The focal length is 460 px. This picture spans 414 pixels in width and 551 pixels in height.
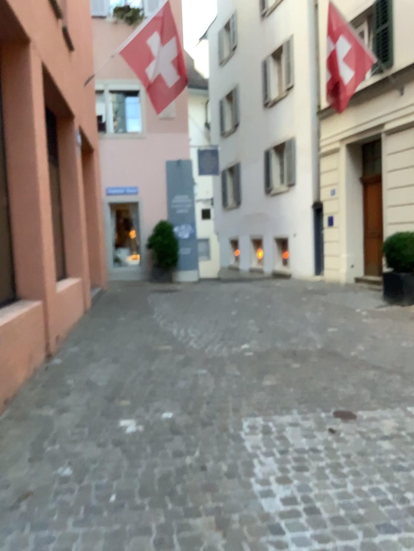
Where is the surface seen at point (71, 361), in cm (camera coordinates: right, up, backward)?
(-134, -91, -458)

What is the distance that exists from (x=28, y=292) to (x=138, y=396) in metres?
1.61

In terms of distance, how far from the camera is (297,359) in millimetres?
4891

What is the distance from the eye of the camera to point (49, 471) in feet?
8.28

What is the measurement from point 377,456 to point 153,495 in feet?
4.67

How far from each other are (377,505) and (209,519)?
33.8 inches

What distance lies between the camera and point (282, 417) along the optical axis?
3391mm

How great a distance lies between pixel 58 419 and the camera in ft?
10.6

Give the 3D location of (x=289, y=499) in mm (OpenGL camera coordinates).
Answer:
(419, -1164, -2334)

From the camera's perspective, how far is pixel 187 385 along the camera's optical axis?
3990mm

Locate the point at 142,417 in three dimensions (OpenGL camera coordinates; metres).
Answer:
(-0.45, -1.06, -3.29)

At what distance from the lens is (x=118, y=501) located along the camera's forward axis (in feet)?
7.36

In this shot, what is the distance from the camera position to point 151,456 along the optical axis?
107 inches

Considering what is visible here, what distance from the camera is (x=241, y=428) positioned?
3.17m

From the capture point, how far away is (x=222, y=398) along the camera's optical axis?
3.72 m
